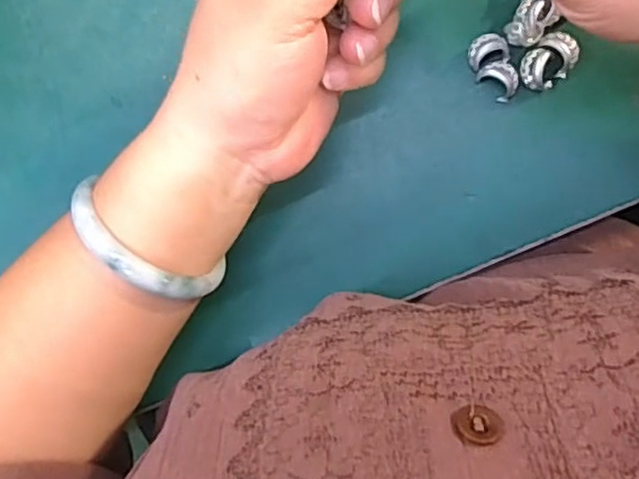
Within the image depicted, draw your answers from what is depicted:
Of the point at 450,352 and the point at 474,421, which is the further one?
the point at 450,352

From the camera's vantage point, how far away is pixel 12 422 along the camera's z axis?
24.6 centimetres

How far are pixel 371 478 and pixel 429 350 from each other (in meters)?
0.048

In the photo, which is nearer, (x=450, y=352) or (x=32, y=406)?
(x=450, y=352)

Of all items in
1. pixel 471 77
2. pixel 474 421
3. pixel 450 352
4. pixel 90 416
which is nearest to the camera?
pixel 474 421

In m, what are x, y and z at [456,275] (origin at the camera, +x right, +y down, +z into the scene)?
(0.063, 0.016, 0.300)

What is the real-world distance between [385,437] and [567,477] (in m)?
0.048

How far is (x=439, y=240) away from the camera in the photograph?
0.300 m

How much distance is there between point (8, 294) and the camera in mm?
248

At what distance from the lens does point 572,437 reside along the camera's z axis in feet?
0.599

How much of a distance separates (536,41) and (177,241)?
178 millimetres

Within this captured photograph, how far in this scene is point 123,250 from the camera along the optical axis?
230 millimetres

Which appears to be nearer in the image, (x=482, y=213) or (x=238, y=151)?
(x=238, y=151)

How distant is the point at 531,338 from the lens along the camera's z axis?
209 mm

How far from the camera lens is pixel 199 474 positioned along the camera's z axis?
0.197m

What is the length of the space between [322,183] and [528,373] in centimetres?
13.9

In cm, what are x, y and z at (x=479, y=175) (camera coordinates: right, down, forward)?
(7.3, -3.0, 29.5)

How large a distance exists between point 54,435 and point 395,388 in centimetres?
14.2

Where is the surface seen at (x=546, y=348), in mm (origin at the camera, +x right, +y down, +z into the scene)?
(70, 33, 204)

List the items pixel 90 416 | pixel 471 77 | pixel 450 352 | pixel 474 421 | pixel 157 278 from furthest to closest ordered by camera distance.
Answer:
pixel 471 77
pixel 90 416
pixel 157 278
pixel 450 352
pixel 474 421

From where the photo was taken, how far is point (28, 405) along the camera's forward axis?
245 mm

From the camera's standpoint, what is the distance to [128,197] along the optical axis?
0.230 m
